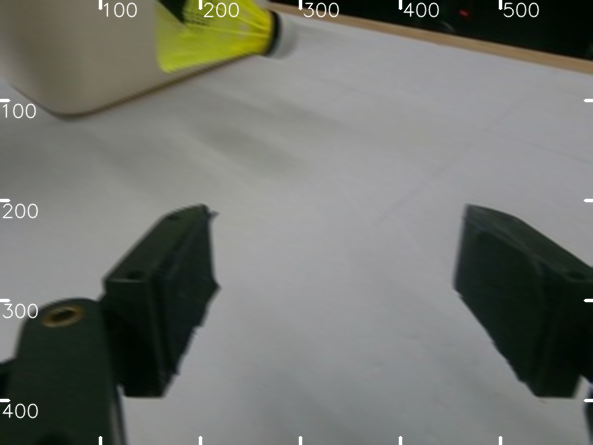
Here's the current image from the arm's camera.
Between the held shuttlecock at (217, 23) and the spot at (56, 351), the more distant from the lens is the held shuttlecock at (217, 23).
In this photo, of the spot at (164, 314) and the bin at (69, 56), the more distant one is the bin at (69, 56).
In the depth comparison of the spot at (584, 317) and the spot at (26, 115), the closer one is the spot at (584, 317).
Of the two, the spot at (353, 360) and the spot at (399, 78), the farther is the spot at (399, 78).
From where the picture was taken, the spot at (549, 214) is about 209 millimetres away.
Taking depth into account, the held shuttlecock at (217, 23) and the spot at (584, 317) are 225 millimetres apart.
